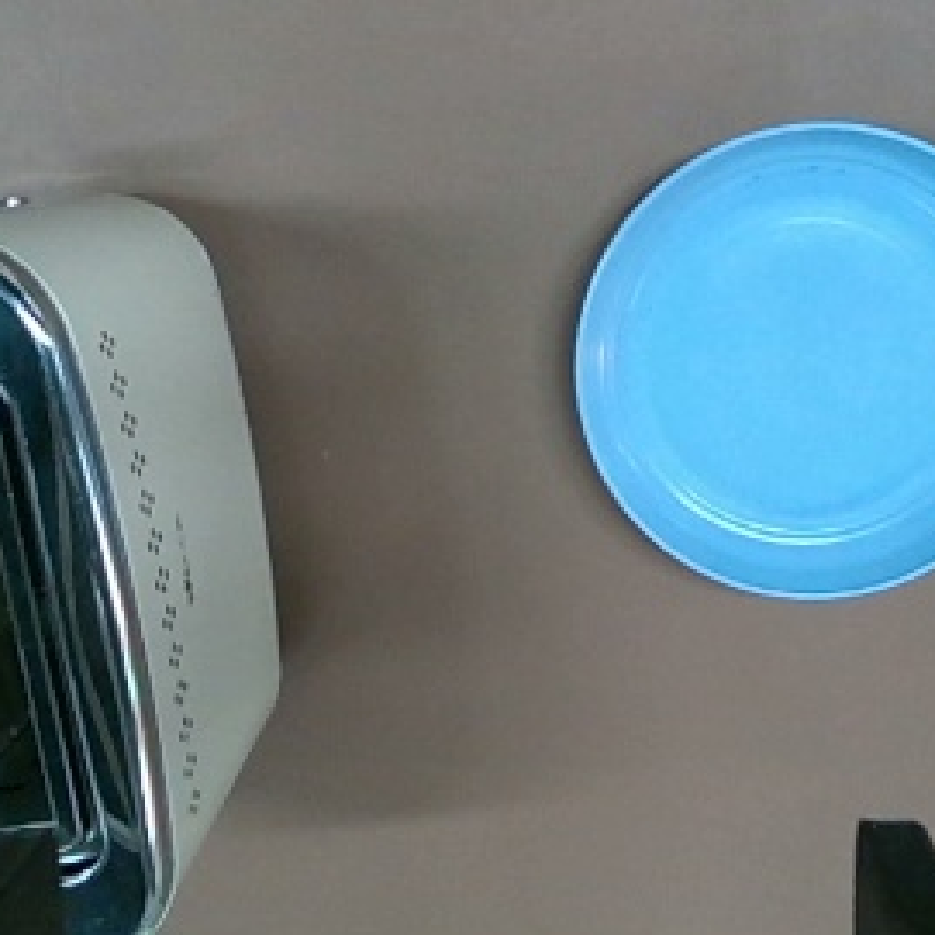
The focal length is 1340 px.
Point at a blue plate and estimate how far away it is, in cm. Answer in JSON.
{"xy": [822, 322], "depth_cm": 55.8}
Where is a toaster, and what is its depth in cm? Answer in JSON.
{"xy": [1, 374], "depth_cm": 38.9}
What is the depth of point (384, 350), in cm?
57.1
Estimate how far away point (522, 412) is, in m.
0.575
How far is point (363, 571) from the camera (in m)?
0.588
